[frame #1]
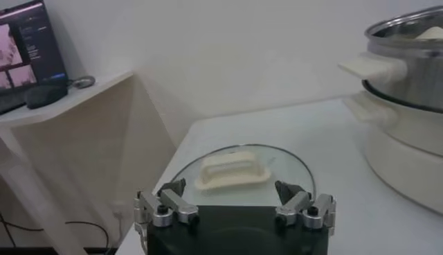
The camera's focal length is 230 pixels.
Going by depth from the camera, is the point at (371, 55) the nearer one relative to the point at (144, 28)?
yes
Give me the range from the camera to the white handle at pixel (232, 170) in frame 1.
around 15.7 inches
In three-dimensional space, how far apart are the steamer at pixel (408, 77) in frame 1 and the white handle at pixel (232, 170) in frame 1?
around 10.7 inches
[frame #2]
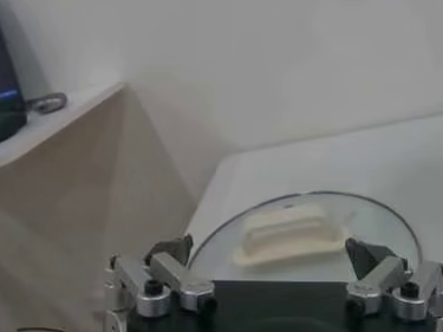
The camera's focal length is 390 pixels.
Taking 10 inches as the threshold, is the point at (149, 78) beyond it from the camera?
yes
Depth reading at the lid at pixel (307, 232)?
around 16.9 inches
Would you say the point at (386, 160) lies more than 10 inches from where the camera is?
yes
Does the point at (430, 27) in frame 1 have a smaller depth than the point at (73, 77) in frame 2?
yes
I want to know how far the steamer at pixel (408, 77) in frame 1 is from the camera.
around 9.8 inches
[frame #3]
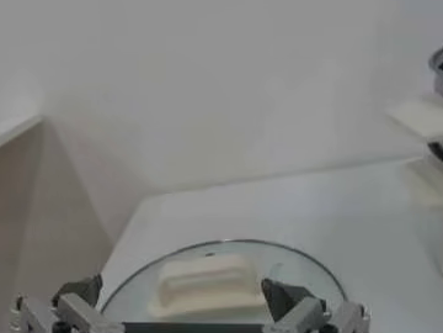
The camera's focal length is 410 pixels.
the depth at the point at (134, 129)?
around 29.7 inches
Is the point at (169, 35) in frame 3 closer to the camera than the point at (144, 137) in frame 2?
yes
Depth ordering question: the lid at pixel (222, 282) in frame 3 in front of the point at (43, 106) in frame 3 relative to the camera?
yes
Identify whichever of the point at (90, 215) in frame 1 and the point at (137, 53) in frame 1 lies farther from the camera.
the point at (90, 215) in frame 1
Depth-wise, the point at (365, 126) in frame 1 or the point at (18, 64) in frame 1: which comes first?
the point at (365, 126) in frame 1
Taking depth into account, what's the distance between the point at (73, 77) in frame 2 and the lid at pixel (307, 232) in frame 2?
around 24.8 inches
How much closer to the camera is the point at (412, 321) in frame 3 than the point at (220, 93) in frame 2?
14.6 inches
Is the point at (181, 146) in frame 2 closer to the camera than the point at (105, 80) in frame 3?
no
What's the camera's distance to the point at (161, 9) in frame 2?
around 28.5 inches
